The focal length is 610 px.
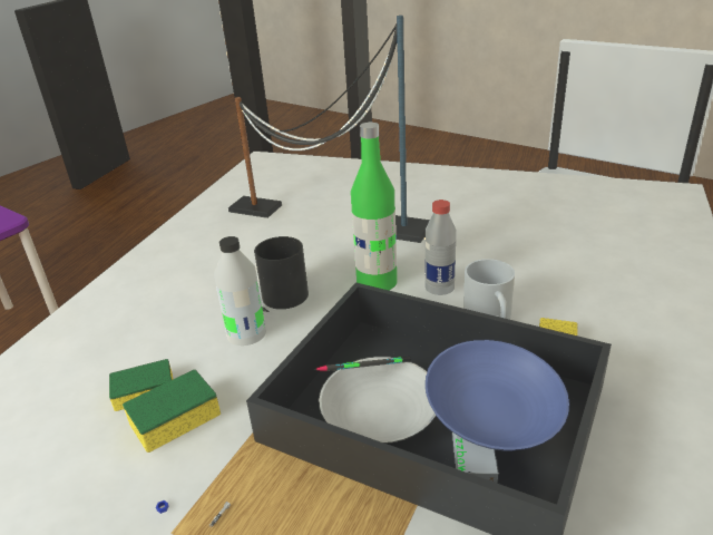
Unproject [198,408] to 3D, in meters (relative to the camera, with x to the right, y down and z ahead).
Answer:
(-0.216, 0.193, 0.844)

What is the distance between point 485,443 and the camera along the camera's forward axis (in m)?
0.73

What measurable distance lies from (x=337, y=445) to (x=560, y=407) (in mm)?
282

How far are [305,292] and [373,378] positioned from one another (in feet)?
0.86

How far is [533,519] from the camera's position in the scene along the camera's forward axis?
644mm

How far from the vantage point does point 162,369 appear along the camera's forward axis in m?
0.92

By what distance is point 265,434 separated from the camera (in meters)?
0.81

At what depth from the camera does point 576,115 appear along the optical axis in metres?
1.82

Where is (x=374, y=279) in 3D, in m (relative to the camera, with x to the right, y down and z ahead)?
(0.033, 0.021, 1.098)

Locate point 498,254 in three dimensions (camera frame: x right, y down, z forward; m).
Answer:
(0.280, -0.025, 1.203)

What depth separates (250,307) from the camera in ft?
3.20

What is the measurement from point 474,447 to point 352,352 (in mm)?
282

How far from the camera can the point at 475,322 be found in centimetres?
92.1

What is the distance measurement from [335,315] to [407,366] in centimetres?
13.8

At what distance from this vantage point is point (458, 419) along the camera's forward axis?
30.47 inches

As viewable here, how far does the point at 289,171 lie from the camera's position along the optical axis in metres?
1.62

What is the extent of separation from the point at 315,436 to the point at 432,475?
15.4 centimetres

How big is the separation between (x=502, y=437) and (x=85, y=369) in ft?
2.14
